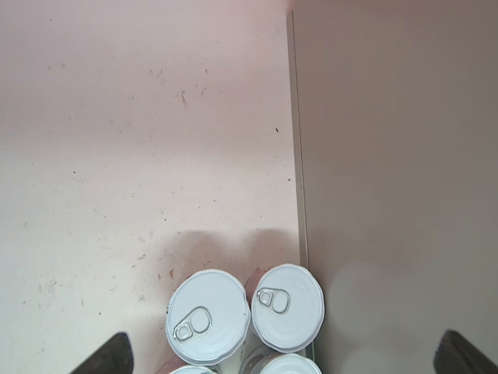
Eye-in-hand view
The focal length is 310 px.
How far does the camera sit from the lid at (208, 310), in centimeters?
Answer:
27.8
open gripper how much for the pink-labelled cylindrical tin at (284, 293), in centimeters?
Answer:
7.4
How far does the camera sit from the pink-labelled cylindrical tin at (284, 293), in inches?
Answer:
11.9
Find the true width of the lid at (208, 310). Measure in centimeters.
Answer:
7.3
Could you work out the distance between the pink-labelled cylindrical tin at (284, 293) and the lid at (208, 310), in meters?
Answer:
0.074
